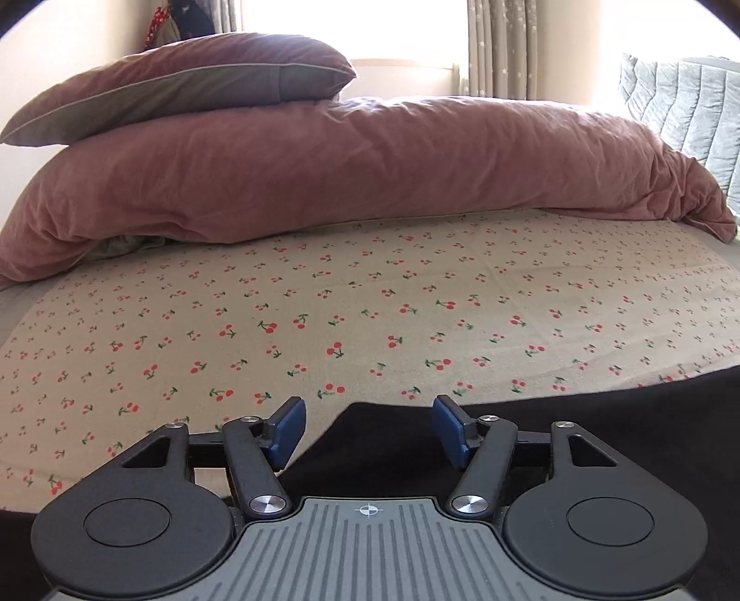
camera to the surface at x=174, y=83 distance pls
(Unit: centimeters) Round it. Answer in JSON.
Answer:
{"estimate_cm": 35}
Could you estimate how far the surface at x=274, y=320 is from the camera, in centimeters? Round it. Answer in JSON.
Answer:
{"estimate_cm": 28}
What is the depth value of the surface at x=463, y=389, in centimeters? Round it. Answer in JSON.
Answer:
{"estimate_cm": 22}
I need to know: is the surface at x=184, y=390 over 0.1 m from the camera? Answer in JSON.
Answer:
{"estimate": true}
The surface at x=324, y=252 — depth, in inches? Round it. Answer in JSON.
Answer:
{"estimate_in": 15}
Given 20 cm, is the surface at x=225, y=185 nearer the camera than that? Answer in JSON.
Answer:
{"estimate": false}
